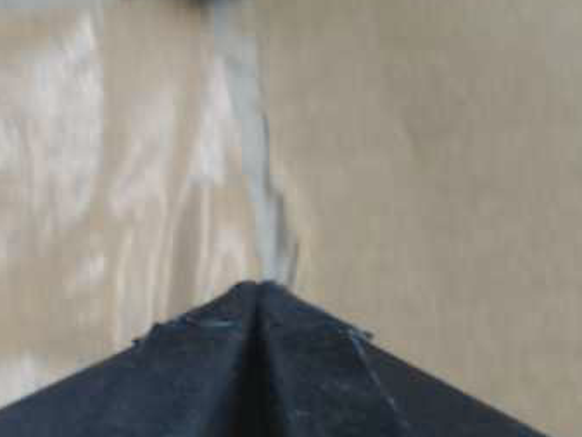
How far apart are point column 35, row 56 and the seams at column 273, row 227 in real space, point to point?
5.4 cm
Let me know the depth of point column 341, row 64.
19.5 cm
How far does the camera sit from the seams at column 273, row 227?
18.0 cm
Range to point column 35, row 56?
19.5 cm
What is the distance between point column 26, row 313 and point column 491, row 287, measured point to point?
7.3 cm
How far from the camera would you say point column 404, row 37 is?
19.6 cm
